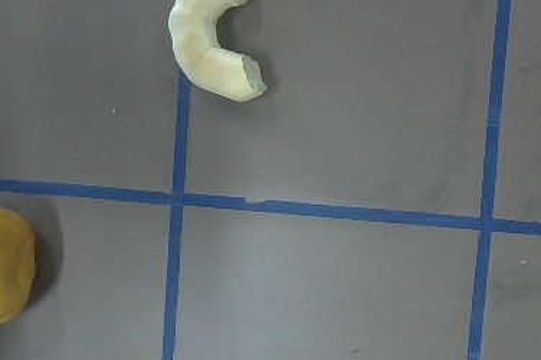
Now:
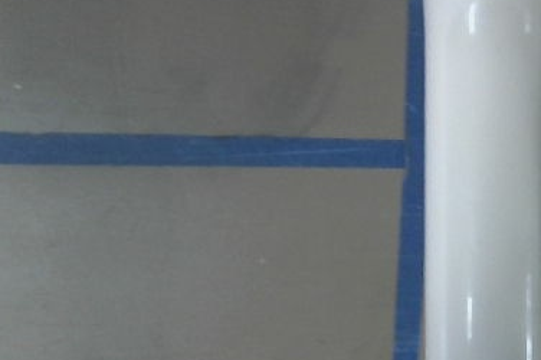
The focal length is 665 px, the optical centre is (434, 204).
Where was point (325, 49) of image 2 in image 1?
[448, 178]
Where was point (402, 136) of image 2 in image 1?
[479, 215]
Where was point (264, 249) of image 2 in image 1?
[416, 261]
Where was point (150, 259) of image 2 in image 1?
[370, 261]
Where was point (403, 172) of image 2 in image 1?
[479, 232]
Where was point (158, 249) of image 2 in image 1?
[374, 257]
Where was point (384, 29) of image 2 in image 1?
[473, 170]
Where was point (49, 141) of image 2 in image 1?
[340, 209]
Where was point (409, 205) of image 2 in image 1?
[481, 247]
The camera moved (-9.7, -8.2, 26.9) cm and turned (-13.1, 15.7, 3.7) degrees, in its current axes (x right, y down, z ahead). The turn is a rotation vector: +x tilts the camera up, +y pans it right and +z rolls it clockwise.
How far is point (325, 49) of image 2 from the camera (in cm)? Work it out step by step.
In image 1: (448, 178)
Lens distortion: small
Without the rotation = (448, 178) rotated by (13.1, -15.7, -3.7) degrees = (251, 22)
Shift in x = 251 − 325 = -74 px
Pixels from centre = 251 − 434 = -183 px
Depth = (focal length × move right − pixels from centre × move ahead) ÷ shift = (665 × (-9.7) − (-183) × 26.9) ÷ (-74) = (-6450.5 − (-4922.7)) ÷ (-74) = -1527.8 ÷ (-74) = 20.6 cm
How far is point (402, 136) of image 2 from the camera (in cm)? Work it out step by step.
In image 1: (479, 215)
Lens distortion: small
Without the rotation = (479, 215) rotated by (13.1, -15.7, -3.7) degrees = (288, 62)
Shift in x = 288 − 402 = -114 px
Pixels from centre = 288 − 434 = -146 px
Depth = (focal length × move right − pixels from centre × move ahead) ÷ shift = (665 × (-9.7) − (-146) × 26.9) ÷ (-114) = (-6450.5 − (-3927.4)) ÷ (-114) = -2523.1 ÷ (-114) = 22.1 cm
